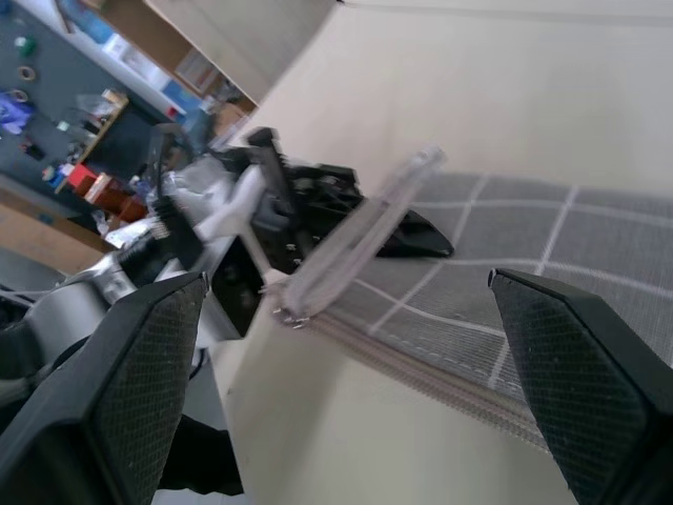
Input: Need to know if pixel (100, 371) is further from the camera than the grid fabric near (505, 254). True or false?
Output: false
Input: Camera distance of pixel (547, 228)? Tell me briefly.
Output: Around 0.195 m.
Input: camera to pixel (617, 222) distance pls
Tell me briefly.
Output: 0.179 m from the camera.
Input: Work out how far pixel (508, 289) is from the camera's viewpoint. Tell me briefly.
Output: Looks like 0.098 m.
Input: Distance between pixel (547, 228) and pixel (301, 198) please
Tell me briefly.
Output: Somewhere around 0.120 m.
